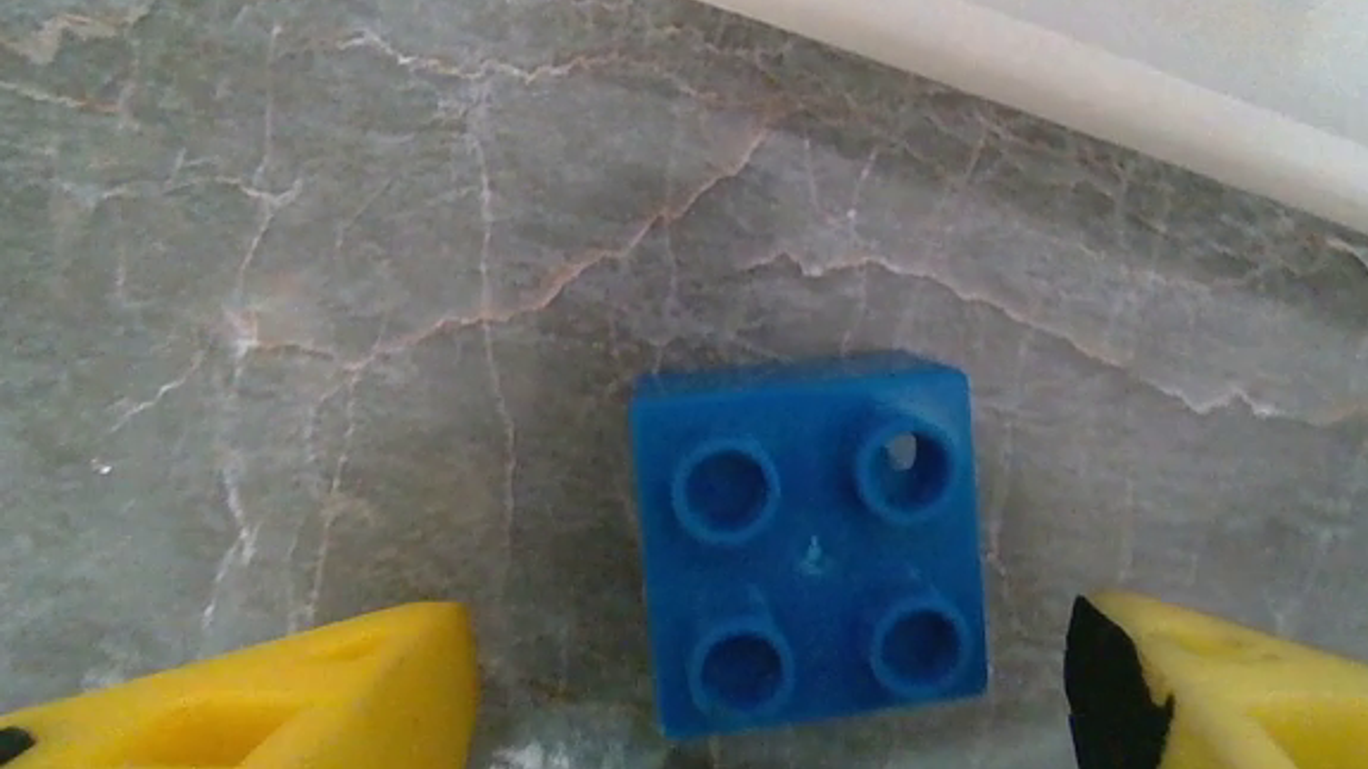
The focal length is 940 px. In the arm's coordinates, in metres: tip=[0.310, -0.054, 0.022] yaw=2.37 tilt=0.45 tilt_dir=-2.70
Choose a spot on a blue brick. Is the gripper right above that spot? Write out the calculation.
Blue brick: pixel (810, 548)
Going straight down, the gripper lands at: (761, 646)
Gap right in the image ~ 0.004 m
Gap up in the image ~ 0.012 m
Image right, in the arm's axes = (cos(yaw), sin(yaw)) = (cos(2.37), sin(2.37)) = (-0.717, 0.697)
Image up, in the arm's axes = (-sin(yaw), cos(yaw)) = (-0.697, -0.717)
Move = gap right * image right + gap up * image up = 0.004 * (-0.717, 0.697) + 0.012 * (-0.697, -0.717) = (-0.011, -0.006) m
Target = tip + move = (0.310, -0.054) + (-0.011, -0.006) = (0.299, -0.060) m
Length of the move = sqrt((-0.011)**2 + (-0.006)**2) = 0.013 m
Lined up (within 0.02 m)? 0.013 < 0.02, so yes
